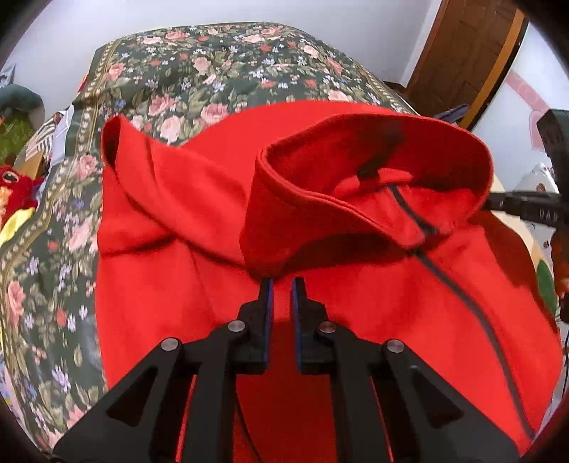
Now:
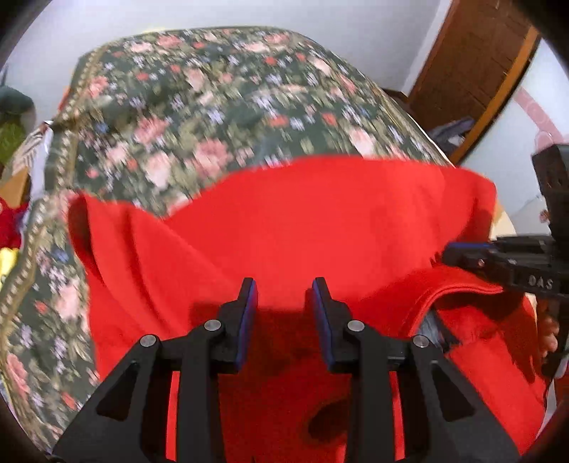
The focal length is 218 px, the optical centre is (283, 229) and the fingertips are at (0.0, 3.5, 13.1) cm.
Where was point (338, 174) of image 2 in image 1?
[312, 112]
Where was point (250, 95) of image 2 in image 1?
[247, 72]
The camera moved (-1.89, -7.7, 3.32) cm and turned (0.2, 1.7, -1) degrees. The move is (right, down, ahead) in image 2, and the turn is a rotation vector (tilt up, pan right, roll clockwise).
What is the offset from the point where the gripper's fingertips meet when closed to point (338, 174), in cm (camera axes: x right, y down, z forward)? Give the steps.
Match in image 1: (312, 112)
Lens distortion: too large to triangulate
Depth by eye ≈ 17.7 cm
Right of the camera ≈ 4.6 cm
Down from the camera ≈ -4.6 cm
Offset = (right, down, depth) − fingertips = (4.6, -4.6, 17.7) − (0.0, 3.5, 13.1) = (4.6, -8.1, 4.6) cm
Is that point where the fingertips would close? no
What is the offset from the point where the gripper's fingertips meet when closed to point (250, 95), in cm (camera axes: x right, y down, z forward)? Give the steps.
Match in image 1: (247, 72)
Lens distortion: too large to triangulate
Depth by eye ≈ 23.5 cm
Right of the camera ≈ -4.1 cm
Down from the camera ≈ -16.8 cm
Offset = (right, down, depth) − fingertips = (-4.1, -16.8, 23.5) − (0.0, 3.5, 13.1) = (-4.1, -20.3, 10.4) cm
Is that point where the fingertips would close? no
